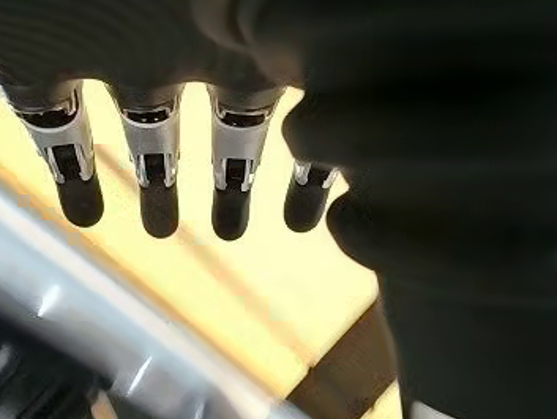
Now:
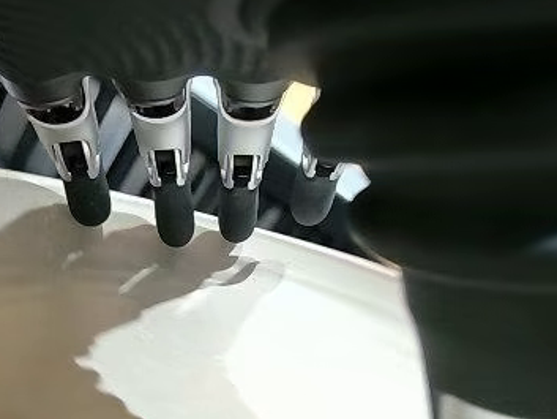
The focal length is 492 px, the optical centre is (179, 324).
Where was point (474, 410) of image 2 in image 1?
on the gripper
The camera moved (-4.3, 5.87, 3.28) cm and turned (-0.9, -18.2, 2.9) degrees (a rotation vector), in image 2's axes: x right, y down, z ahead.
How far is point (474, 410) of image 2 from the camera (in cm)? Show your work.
In image 1: it moves with the camera, so can't triangulate
Depth by eye ≈ 6.7 cm
